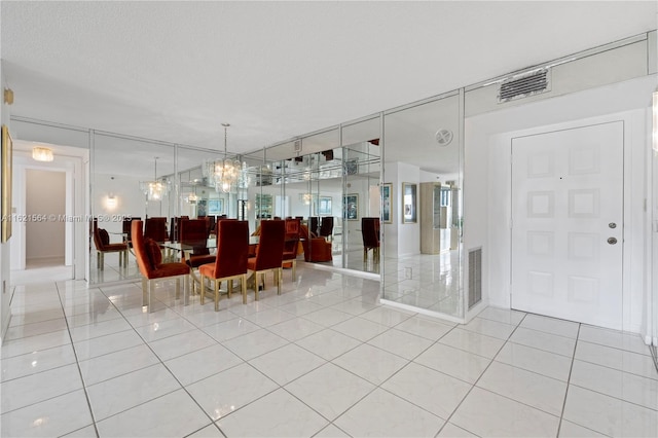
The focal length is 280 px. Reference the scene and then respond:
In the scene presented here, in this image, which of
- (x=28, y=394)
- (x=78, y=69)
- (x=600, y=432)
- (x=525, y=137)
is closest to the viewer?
(x=600, y=432)

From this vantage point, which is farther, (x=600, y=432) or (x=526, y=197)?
(x=526, y=197)

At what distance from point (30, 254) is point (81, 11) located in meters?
8.25

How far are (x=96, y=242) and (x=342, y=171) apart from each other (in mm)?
4599

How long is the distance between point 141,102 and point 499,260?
5.08m

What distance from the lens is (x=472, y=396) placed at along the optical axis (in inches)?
72.9

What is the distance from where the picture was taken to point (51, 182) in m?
7.52

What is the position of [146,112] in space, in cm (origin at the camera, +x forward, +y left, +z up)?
(405, 262, 153)

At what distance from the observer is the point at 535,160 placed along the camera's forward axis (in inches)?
134

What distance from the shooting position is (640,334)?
9.03ft

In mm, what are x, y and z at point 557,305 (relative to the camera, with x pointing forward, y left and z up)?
(3230, -2623, -996)

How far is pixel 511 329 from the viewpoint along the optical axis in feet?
9.61

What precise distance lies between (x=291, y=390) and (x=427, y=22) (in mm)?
2848

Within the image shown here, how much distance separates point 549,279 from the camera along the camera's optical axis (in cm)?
329

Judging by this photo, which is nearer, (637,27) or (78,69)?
(637,27)

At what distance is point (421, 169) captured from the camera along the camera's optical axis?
4445 mm

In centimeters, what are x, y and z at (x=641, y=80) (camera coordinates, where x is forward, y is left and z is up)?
(230, -255, 113)

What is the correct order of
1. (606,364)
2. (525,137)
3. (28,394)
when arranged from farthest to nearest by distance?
(525,137) > (606,364) > (28,394)

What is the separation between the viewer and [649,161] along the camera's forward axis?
103 inches

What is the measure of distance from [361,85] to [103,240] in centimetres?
515

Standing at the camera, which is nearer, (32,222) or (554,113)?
(554,113)

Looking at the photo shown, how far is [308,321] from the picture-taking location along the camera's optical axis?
3.14 m

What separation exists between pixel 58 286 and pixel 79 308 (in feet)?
5.74
